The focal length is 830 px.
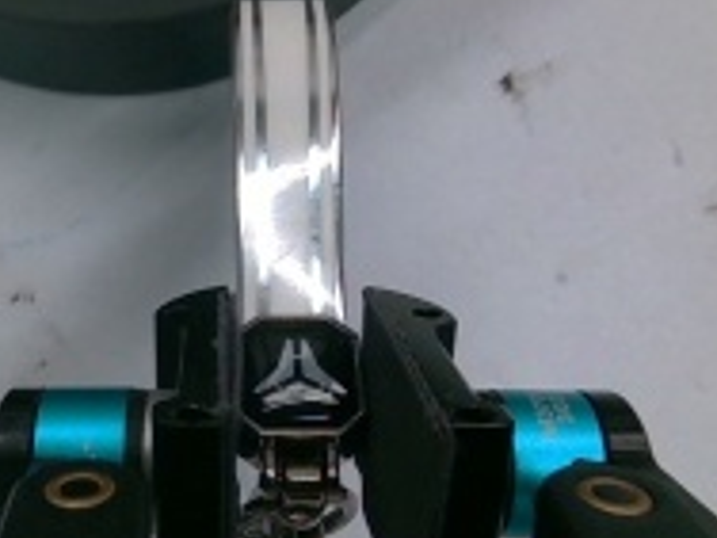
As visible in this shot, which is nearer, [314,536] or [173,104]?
[314,536]

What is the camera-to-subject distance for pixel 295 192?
0.094 m

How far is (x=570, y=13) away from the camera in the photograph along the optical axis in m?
0.199

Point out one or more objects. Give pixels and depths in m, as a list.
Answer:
- silver keychain (287,146): 0.095 m

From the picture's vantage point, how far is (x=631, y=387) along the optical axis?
0.587 feet

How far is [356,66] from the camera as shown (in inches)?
7.34

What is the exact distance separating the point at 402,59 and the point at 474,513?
0.439ft

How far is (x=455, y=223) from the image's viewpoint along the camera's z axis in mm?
181

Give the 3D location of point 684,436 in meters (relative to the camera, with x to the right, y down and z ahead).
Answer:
(0.065, 0.034, 0.178)

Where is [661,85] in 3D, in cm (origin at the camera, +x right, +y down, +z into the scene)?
(6.5, -4.0, 19.8)

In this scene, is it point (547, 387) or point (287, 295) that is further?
point (547, 387)

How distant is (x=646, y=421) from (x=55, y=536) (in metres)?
0.145

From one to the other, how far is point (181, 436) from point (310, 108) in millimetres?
42

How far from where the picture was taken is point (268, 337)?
0.088 meters

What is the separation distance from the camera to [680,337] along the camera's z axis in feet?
0.602

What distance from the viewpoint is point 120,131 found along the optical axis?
17.3cm

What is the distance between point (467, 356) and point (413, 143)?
0.047 metres
